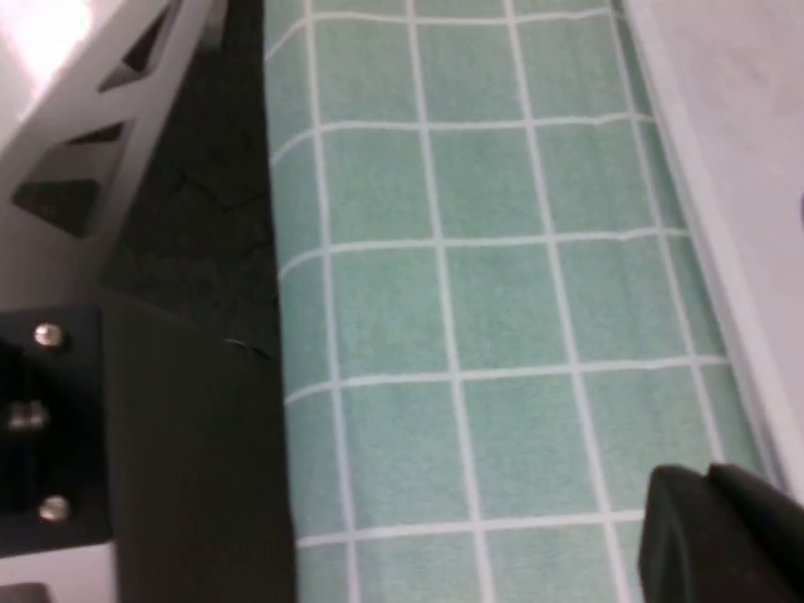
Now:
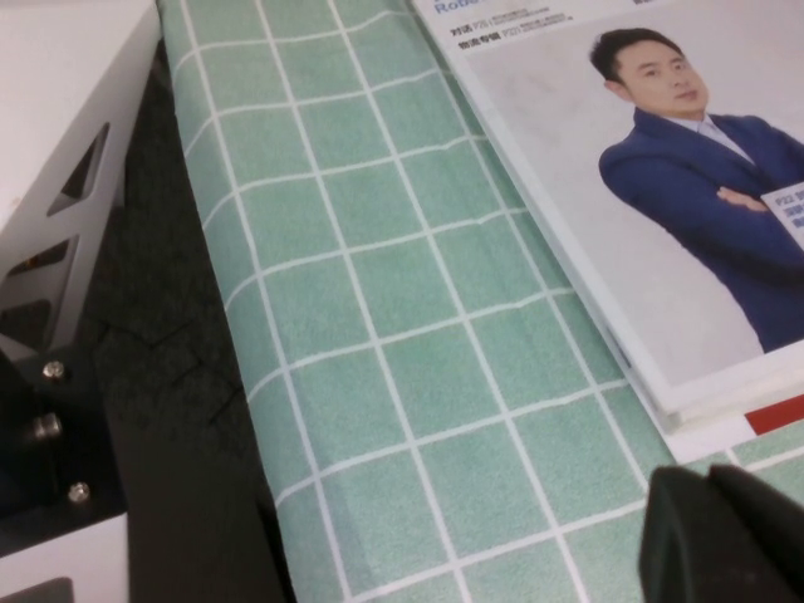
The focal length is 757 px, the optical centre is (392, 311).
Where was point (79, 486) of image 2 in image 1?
[56, 501]
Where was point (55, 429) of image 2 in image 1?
[38, 421]
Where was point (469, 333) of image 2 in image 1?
[574, 388]
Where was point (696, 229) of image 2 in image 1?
out of view
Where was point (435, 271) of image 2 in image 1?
[548, 293]
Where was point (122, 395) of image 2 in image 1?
[188, 252]
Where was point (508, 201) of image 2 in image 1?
[663, 214]
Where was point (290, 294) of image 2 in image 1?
[360, 286]
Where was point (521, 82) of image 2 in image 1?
[717, 47]
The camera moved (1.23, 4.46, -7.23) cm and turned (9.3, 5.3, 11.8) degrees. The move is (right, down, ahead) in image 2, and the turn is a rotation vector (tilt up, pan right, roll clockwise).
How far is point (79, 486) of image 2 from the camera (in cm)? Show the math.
Match in image 1: (56, 501)
Lens distortion: small
Without the rotation = (56, 501) rotated by (-9.3, -5.3, -11.8) degrees = (8, 732)
Disparity in y = 732 − 486 = 246 px
Pixels from centre = 732 − 311 = 421 px
Depth = (focal length × move down − pixels from centre × move ahead) / disparity = (757 × 4.46 − 421 × (-7.23)) / 246 = (3376.22 − (-3043.83)) / 246 = 6420.05 / 246 = 26.1 cm
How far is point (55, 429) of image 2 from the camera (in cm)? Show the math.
Match in image 1: (38, 421)
Lens distortion: small
Without the rotation = (38, 421) rotated by (-9.3, -5.3, -11.8) degrees = (-24, 645)
Disparity in y = 645 − 429 = 216 px
Pixels from centre = 645 − 311 = 334 px
Depth = (focal length × move down − pixels from centre × move ahead) / disparity = (757 × 4.46 − 334 × (-7.23)) / 216 = (3376.22 − (-2414.82)) / 216 = 5791.04 / 216 = 26.8 cm
